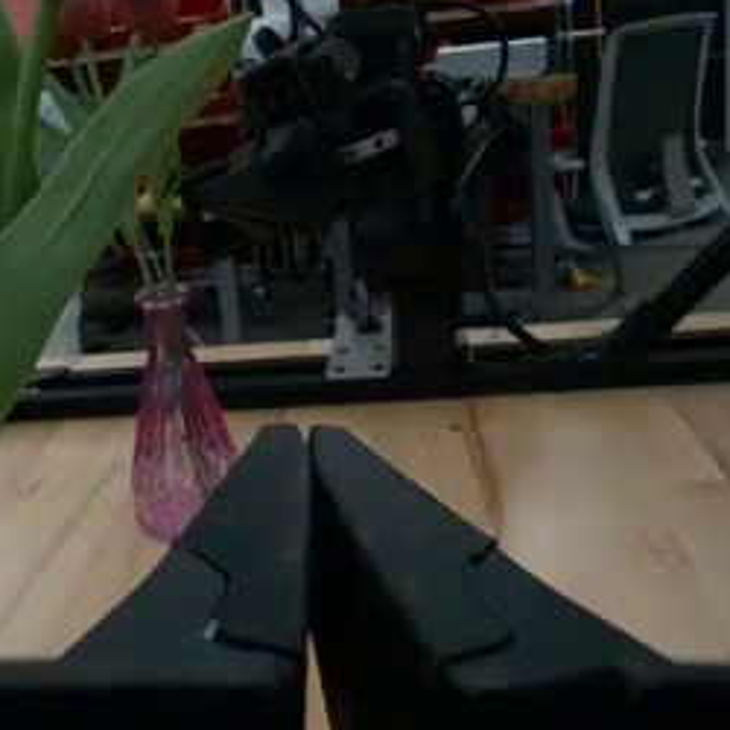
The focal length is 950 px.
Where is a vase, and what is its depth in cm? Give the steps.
Pixel: (185, 445)
Endpoints: (137, 413), (222, 416)
Size in the image = sqrt((222 - 137)^2 + (416 - 413)^2) = 85 px
Physical size ≈ 5.1 cm
Depth = focal length * physical size / size in the image = 950 * 5.1 / 85 = 57.0 cm
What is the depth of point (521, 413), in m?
0.697
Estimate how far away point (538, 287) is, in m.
3.062
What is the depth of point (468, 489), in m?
0.584
